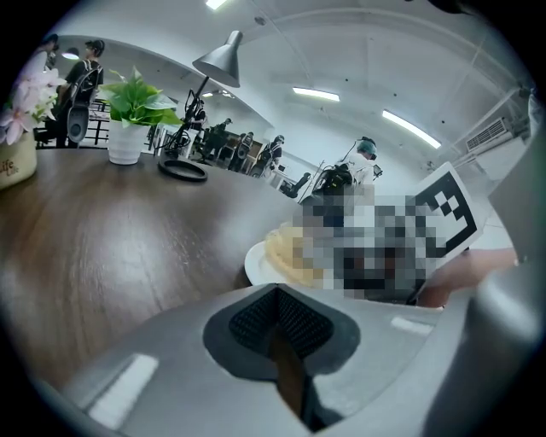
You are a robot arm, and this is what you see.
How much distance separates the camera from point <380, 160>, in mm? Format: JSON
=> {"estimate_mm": 2618}
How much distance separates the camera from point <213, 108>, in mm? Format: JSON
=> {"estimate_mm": 3101}
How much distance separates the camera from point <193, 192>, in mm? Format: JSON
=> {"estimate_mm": 244}
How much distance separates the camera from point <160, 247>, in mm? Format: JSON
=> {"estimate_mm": 110}
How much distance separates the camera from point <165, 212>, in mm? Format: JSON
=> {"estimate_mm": 152}
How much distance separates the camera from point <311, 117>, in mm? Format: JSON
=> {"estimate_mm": 3294}
